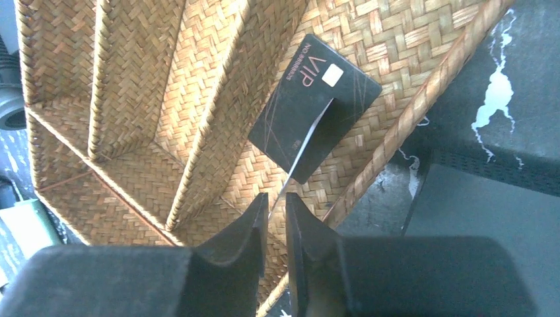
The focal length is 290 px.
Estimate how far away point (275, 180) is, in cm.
21.5
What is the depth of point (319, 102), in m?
0.176
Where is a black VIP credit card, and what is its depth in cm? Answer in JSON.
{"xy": [290, 92], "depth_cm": 18.2}
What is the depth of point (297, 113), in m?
0.185
